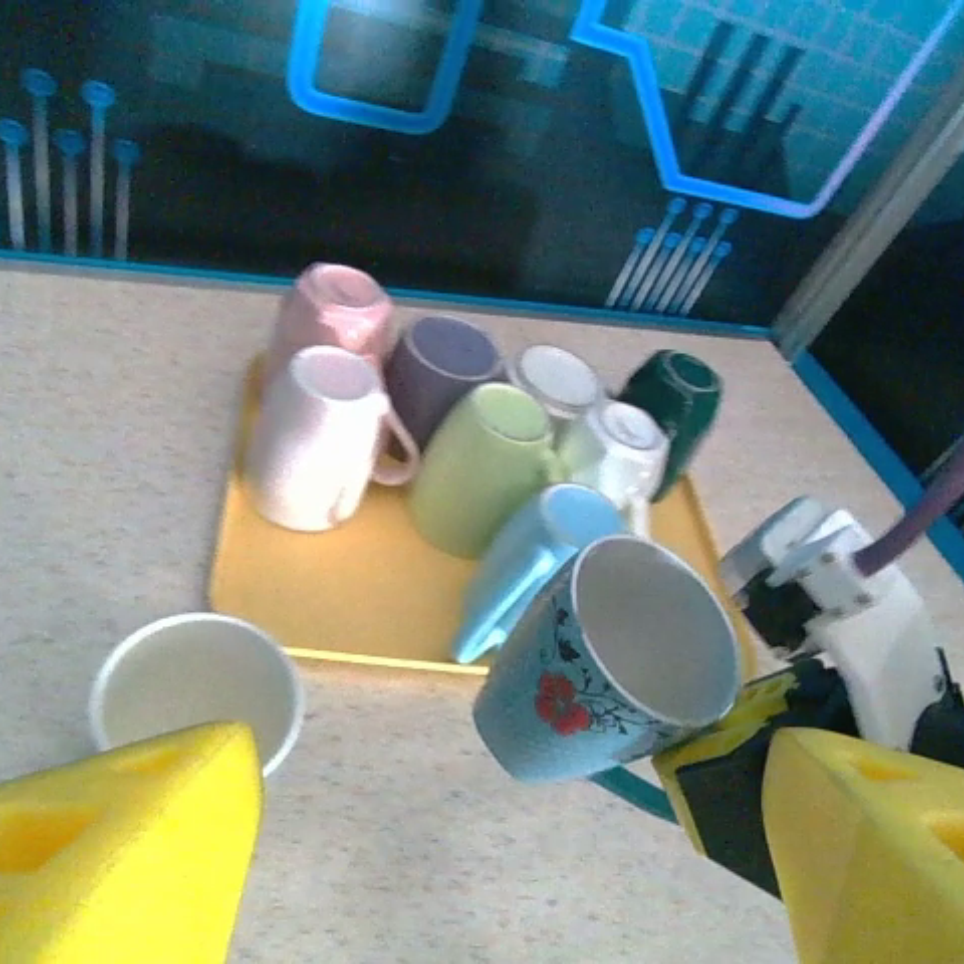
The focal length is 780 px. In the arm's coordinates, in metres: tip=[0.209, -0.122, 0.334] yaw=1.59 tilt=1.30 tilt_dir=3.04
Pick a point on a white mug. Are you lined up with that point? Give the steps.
White mug: at (328, 416)
Where the gripper would land, going straight down: below the image
Error right in the image ≈ -0.022 m
Error up in the image ≈ 0.308 m
Image right, in the arm's axes = (cos(yaw), sin(yaw)) = (cos(1.59), sin(1.59)) = (-0.019, 1.000)
Image up, in the arm's axes = (-sin(yaw), cos(yaw)) = (-1.000, -0.019)
Move = error right · image right + error up · image up = -0.022 · (-0.019, 1.000) + 0.308 · (-1.000, -0.019) = (-0.308, -0.028) m
New position = tip + move = (0.209, -0.122) + (-0.308, -0.028) = (-0.099, -0.150) m
Length of the move = √((-0.308)² + (-0.028)²) = 0.309 m
Lined up (within 0.02 m)? 0.309 ≥ 0.02, so no
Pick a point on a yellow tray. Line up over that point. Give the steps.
Yellow tray: at (364, 591)
Where the gripper would land, going straight down: below the image
Error right in the image ≈ 0.031 m
Error up in the image ≈ 0.264 m
Image right, in the arm's axes = (cos(yaw), sin(yaw)) = (cos(1.59), sin(1.59)) = (-0.019, 1.000)
Image up, in the arm's axes = (-sin(yaw), cos(yaw)) = (-1.000, -0.019)
Move = error right · image right + error up · image up = 0.031 · (-0.019, 1.000) + 0.264 · (-1.000, -0.019) = (-0.265, 0.026) m
New position = tip + move = (0.209, -0.122) + (-0.265, 0.026) = (-0.056, -0.096) m
Length of the move = √((-0.265)² + 0.026²) = 0.266 m
Lined up already (within 0.02 m)? 0.266 ≥ 0.02, so no
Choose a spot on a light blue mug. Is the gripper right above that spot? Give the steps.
Light blue mug: at (565, 517)
Where the gripper would land, going straight down: below the image
Error right in the image ≈ 0.122 m
Error up in the image ≈ 0.270 m
Image right, in the arm's axes = (cos(yaw), sin(yaw)) = (cos(1.59), sin(1.59)) = (-0.019, 1.000)
Image up, in the arm's axes = (-sin(yaw), cos(yaw)) = (-1.000, -0.019)
Move = error right · image right + error up · image up = 0.122 · (-0.019, 1.000) + 0.270 · (-1.000, -0.019) = (-0.272, 0.117) m
New position = tip + move = (0.209, -0.122) + (-0.272, 0.117) = (-0.063, -0.005) m
Length of the move = √((-0.272)² + 0.117²) = 0.296 m
Lined up (within 0.02 m)? 0.296 ≥ 0.02, so no
